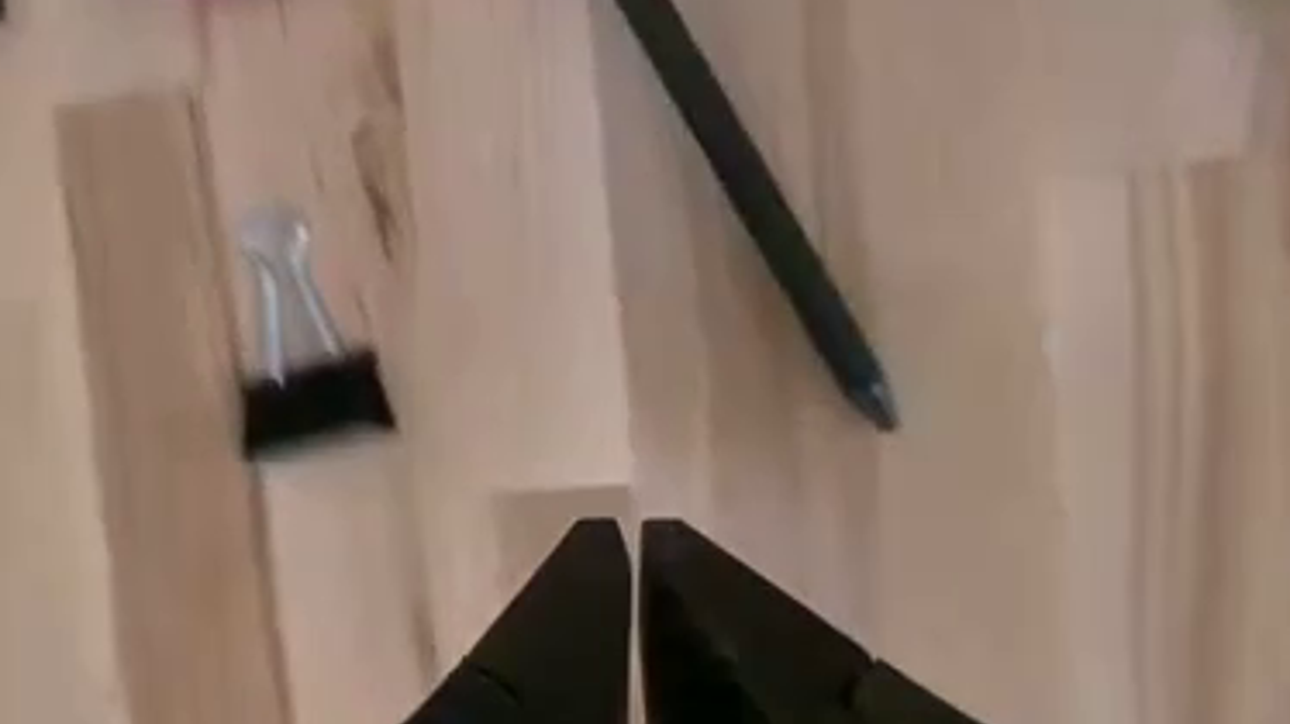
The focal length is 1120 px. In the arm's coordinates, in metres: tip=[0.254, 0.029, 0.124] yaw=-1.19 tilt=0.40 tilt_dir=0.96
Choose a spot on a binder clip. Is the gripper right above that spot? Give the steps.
Binder clip: pixel (298, 363)
Where the gripper would land: (730, 433)
Error right in the image ≈ -0.099 m
Error up in the image ≈ 0.015 m
Image right, in the arm's axes = (cos(yaw), sin(yaw)) = (cos(-1.19), sin(-1.19)) = (0.372, -0.928)
Image up, in the arm's axes = (-sin(yaw), cos(yaw)) = (0.928, 0.372)
Move = error right × image right + error up × image up = -0.099 × (0.372, -0.928) + 0.015 × (0.928, 0.372) = (-0.023, 0.097) m
Target = tip + move = (0.254, 0.029) + (-0.023, 0.097) = (0.231, 0.126) m
Length of the move = √((-0.023)² + 0.097²) = 0.100 m
Lined up (within 0.02 m)? 0.100 ≥ 0.02, so no
